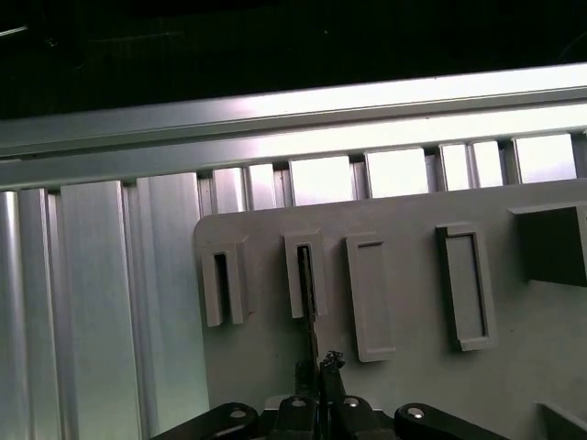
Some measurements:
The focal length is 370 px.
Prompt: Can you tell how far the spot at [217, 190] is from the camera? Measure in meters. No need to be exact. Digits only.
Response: 0.19

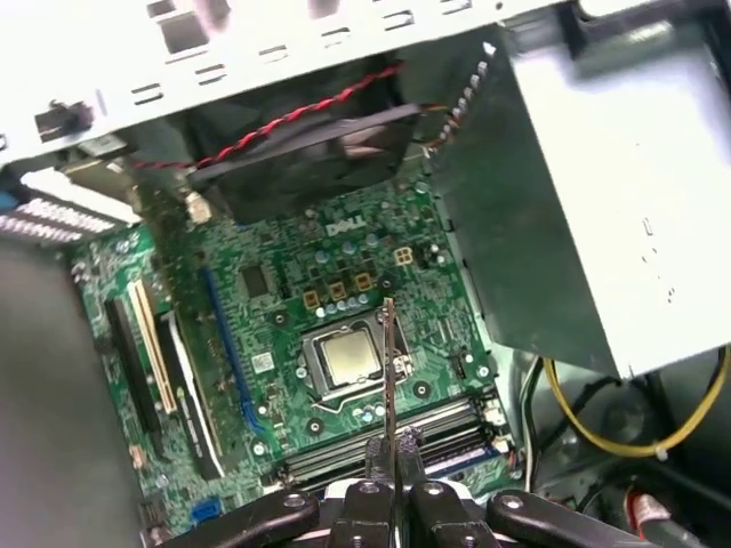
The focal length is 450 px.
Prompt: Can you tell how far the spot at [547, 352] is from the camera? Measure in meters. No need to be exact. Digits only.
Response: 0.23

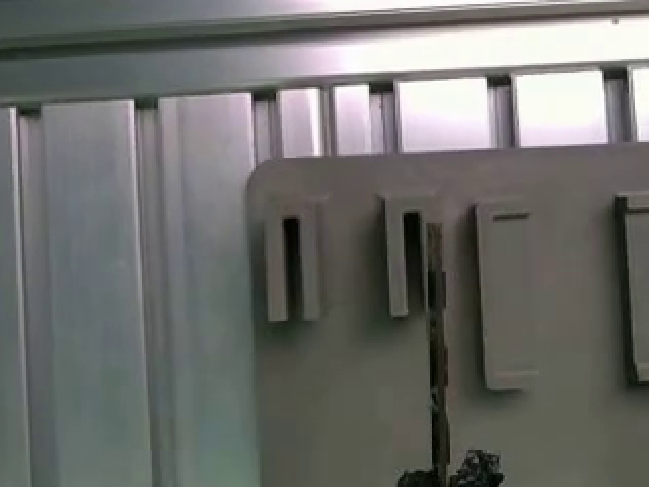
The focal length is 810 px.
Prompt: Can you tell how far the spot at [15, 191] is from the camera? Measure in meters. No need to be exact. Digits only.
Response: 0.28

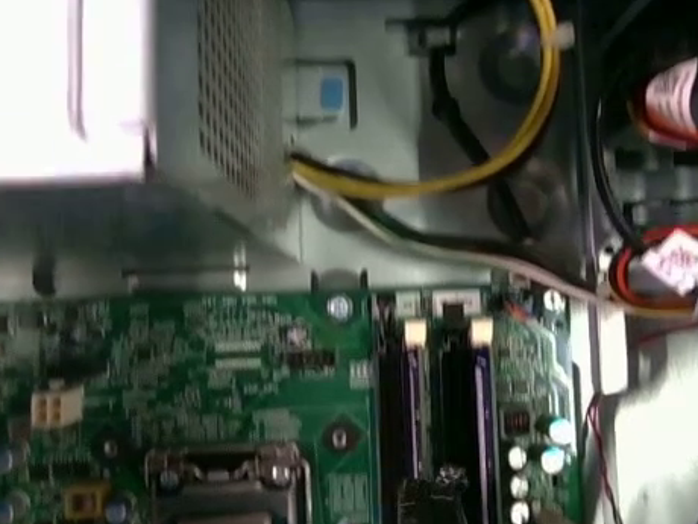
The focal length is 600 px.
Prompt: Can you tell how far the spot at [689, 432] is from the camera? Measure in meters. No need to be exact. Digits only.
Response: 0.21

